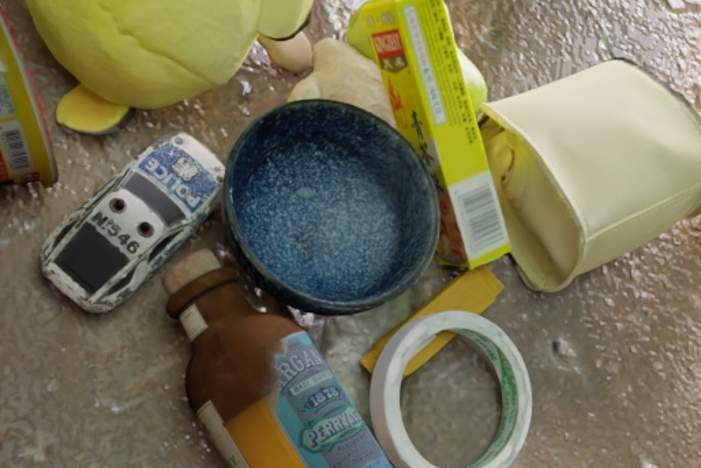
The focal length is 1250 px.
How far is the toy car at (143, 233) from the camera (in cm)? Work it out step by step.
Edge pixels: (60, 292), (209, 149)
Physical span ≈ 10.4 cm
Span in the image = sqrt((209 - 60)^2 + (292 - 149)^2) = 207 px
Depth = focal length * physical span / span in the image = 1250 * 10.4 / 207 = 62.8 cm
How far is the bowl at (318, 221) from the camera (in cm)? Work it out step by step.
Edge pixels: (222, 207), (438, 207)
Physical span ≈ 11.3 cm
Span in the image = 438 - 222 = 216 px
Depth = focal length * physical span / span in the image = 1250 * 11.3 / 216 = 65.4 cm
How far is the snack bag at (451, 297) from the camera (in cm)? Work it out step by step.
Edge pixels: (367, 374), (492, 272)
Physical span ≈ 8.8 cm
Span in the image = sqrt((492 - 367)^2 + (374 - 272)^2) = 161 px
Depth = focal length * physical span / span in the image = 1250 * 8.8 / 161 = 68.3 cm
